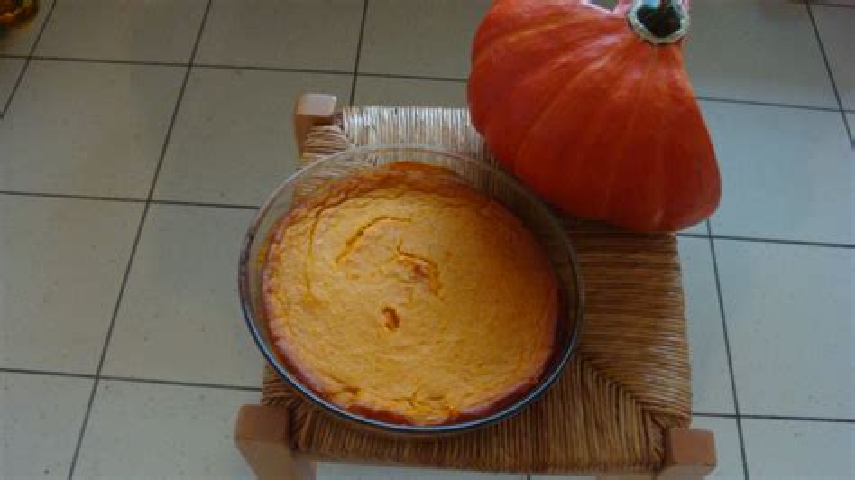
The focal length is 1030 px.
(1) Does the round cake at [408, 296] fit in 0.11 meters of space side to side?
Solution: no
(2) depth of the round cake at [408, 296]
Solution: approximately 795 millimeters
